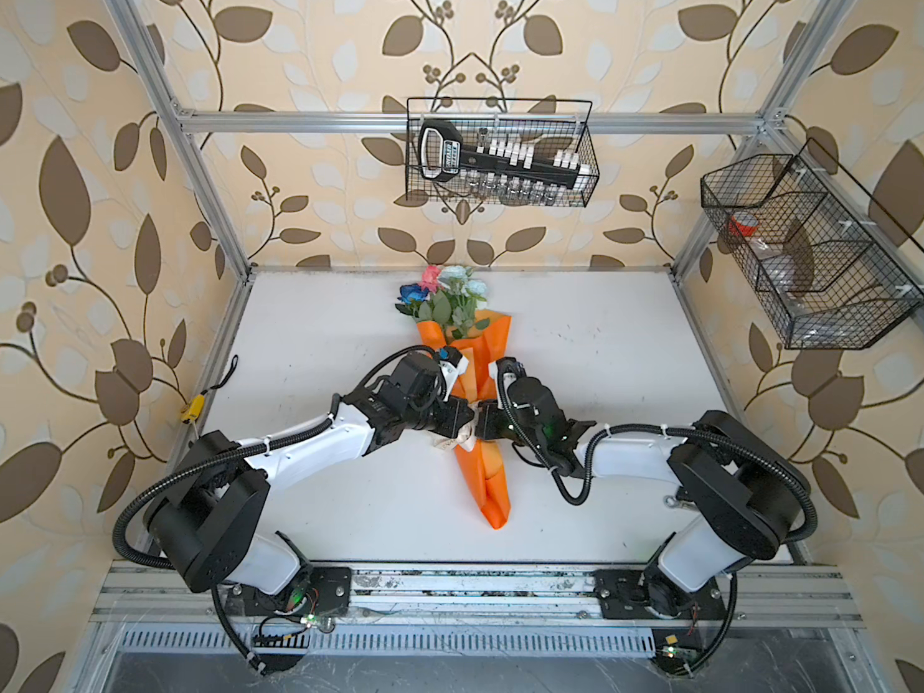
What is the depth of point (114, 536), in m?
0.413
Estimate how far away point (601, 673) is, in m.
0.686
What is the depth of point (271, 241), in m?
1.209
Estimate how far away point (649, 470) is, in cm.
55.4
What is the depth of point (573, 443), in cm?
66.8
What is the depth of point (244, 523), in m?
0.440
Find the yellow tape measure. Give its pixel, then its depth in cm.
(195, 409), 99.1 cm
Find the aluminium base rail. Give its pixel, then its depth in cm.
(396, 613), 74.1 cm
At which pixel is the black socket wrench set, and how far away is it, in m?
(502, 164), 0.857 m
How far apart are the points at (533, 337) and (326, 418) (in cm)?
66.5
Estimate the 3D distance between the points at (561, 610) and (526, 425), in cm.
30.9
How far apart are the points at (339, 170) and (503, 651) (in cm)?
96.2
